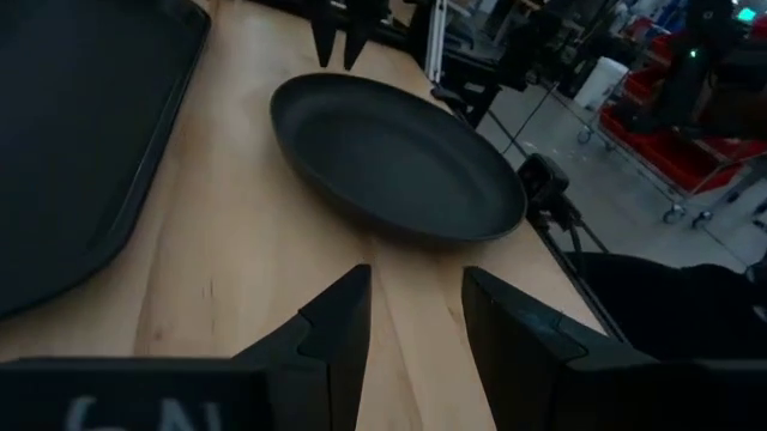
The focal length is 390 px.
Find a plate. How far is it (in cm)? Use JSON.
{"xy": [396, 156], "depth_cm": 40.2}
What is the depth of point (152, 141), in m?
0.266
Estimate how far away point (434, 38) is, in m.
0.716
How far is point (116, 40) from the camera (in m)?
0.364
